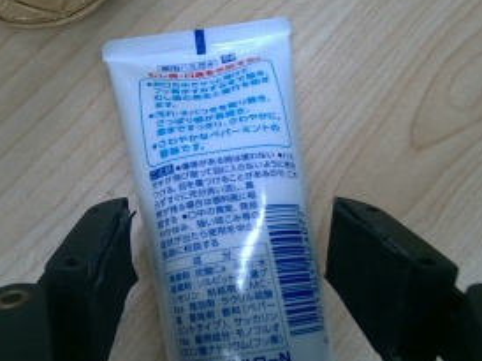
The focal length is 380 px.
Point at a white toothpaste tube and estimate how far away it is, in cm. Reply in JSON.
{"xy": [204, 80], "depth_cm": 11.7}
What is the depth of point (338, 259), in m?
0.09
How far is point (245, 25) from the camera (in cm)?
12.4
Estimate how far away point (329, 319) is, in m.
0.12
